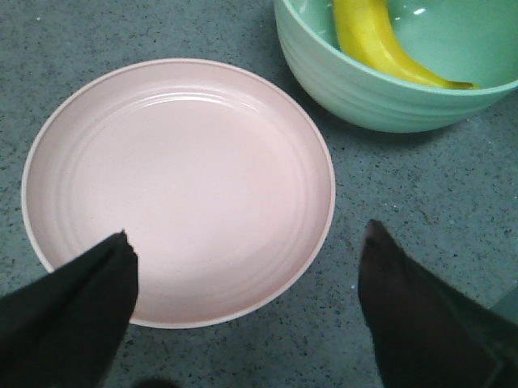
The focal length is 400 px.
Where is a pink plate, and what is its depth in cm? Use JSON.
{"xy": [191, 155], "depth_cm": 29.1}
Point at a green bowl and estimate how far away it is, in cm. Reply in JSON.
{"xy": [464, 40], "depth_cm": 33.1}
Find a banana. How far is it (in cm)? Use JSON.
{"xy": [367, 40], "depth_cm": 30.7}
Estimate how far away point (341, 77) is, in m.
0.244
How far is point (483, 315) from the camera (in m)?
0.074
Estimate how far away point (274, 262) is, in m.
0.250
